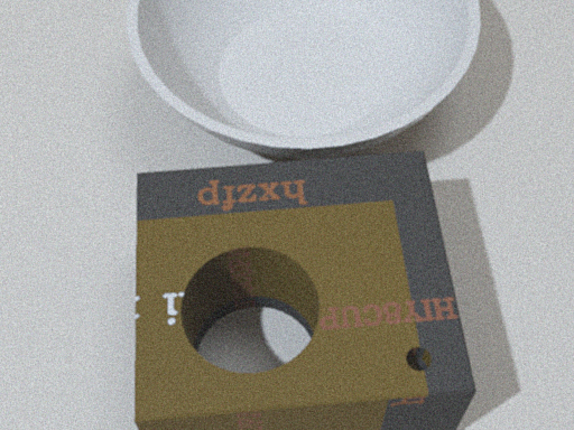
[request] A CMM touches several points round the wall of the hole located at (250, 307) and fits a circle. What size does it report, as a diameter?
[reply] approx. 3.2 centimetres
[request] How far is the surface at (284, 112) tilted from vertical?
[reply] approx. 90 degrees
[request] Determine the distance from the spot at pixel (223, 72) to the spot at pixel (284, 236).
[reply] approx. 8.5 centimetres
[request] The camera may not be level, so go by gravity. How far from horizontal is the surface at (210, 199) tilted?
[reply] approx. 0 degrees
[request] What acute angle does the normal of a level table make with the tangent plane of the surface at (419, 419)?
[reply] approx. 0 degrees
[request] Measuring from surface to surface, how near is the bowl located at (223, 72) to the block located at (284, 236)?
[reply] approx. 0.4 centimetres
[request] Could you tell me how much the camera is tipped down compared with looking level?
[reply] approx. 58 degrees
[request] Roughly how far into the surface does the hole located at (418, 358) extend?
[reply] approx. 0.6 centimetres
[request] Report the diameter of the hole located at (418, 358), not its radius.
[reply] approx. 0.6 centimetres
